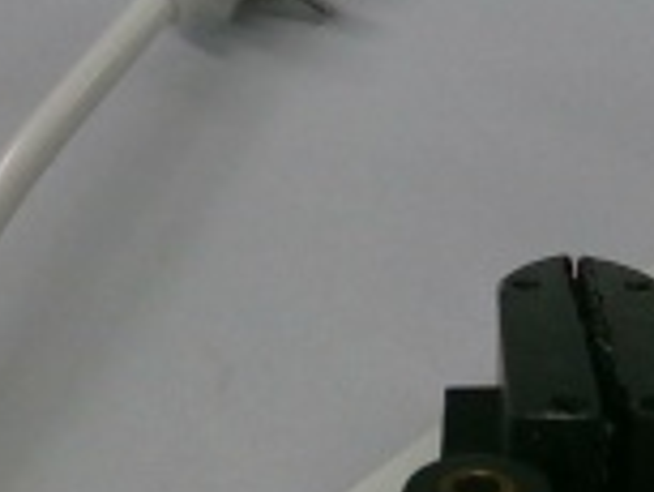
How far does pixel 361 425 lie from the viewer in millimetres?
144

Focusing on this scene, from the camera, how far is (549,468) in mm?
75

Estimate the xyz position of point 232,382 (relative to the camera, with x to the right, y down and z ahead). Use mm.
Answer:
(-14, 22, 153)

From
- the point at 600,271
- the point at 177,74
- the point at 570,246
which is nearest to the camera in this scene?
the point at 600,271

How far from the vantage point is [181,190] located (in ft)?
0.590

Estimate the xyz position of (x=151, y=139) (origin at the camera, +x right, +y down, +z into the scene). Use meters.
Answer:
(-0.033, -0.021, 0.189)

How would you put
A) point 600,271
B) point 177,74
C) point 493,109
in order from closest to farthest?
point 600,271
point 493,109
point 177,74

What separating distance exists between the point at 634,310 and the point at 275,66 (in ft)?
0.401

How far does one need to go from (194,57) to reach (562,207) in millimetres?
86

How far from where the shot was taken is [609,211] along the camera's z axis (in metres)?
0.158

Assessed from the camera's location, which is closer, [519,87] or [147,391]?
[147,391]

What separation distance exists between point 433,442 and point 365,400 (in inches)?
1.84

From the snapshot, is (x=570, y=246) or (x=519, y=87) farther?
(x=519, y=87)

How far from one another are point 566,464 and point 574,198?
3.70 inches

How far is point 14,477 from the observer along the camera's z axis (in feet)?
0.496

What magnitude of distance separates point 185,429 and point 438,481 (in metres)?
0.084

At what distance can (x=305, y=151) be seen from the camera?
180mm

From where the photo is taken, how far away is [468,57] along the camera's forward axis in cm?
18.7

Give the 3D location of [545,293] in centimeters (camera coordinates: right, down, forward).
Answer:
(2.3, 0.5, 9.6)

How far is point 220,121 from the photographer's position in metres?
0.189

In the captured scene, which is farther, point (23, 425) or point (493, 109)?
point (493, 109)

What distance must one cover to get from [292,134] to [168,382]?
0.180ft

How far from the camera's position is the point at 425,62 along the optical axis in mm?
188
